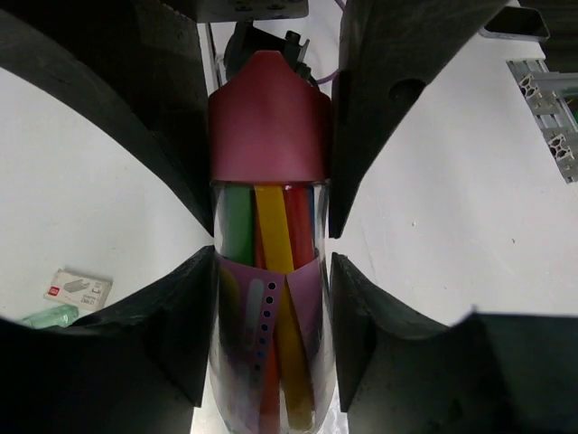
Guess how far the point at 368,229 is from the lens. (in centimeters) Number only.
45.8
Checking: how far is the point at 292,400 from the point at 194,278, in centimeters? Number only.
5.2
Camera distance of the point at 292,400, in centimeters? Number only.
11.7
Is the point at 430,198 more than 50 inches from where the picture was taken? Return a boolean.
False
